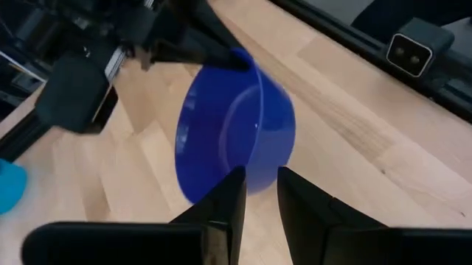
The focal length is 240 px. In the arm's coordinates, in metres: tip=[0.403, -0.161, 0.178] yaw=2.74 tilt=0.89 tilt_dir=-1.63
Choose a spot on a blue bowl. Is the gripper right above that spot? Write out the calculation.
Blue bowl: pixel (237, 125)
Where the gripper would land: (313, 223)
Error right in the picture ≈ -0.042 m
Error up in the picture ≈ 0.072 m
Picture right, in the arm's axes = (cos(yaw), sin(yaw)) = (cos(2.74), sin(2.74)) = (-0.920, 0.391)
Picture up, in the arm's axes = (-sin(yaw), cos(yaw)) = (-0.391, -0.920)
Move = error right · picture right + error up · picture up = -0.042 · (-0.920, 0.391) + 0.072 · (-0.391, -0.920) = (0.010, -0.083) m
Target = tip + move = (0.403, -0.161) + (0.010, -0.083) = (0.413, -0.244) m
Length of the move = √(0.010² + (-0.083)²) = 0.084 m
Lined up (within 0.02 m)? 0.084 ≥ 0.02, so no
